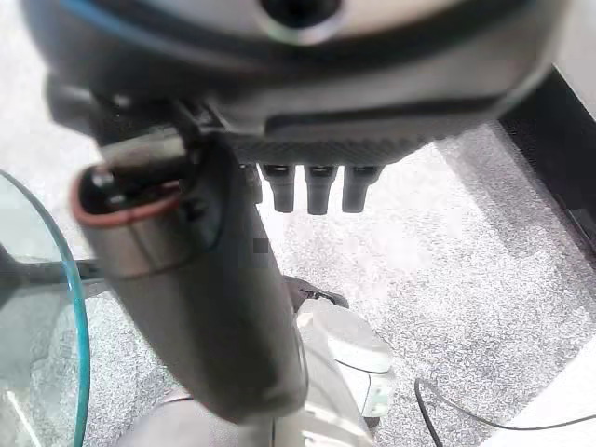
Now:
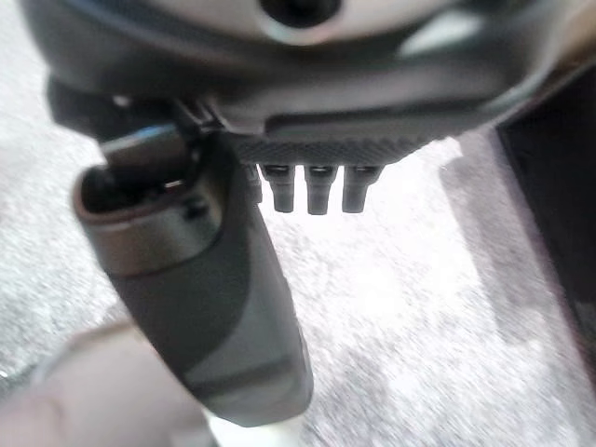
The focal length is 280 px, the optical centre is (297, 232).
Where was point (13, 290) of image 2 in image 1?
hidden
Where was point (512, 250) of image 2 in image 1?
[508, 182]
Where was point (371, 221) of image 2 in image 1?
[383, 193]
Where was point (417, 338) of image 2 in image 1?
[441, 272]
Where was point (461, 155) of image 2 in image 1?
hidden
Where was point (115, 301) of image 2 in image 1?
hidden
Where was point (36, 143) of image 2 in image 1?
hidden
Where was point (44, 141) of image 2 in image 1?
hidden
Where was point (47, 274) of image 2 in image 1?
hidden
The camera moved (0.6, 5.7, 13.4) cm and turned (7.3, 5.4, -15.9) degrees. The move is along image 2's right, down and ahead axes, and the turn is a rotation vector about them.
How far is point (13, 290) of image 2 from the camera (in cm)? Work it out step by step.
In image 1: hidden, so can't triangulate
Estimated depth ~ 39.4 cm
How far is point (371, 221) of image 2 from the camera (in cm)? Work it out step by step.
In image 1: (383, 193)
Lens distortion: small
Without the rotation = (383, 193) rotated by (-7.3, -5.4, 15.9) degrees = (357, 250)
Parallax in y = 250 - 221 = 29 px
Pixels from centre = 250 - 232 = 18 px
Depth = (focal length * move down - pixels from centre * move ahead) / parallax = (280 * 5.7 - 18 * 13.4) / 29 = (1596 - 241.2) / 29 = 1354.8 / 29 = 46.7 cm
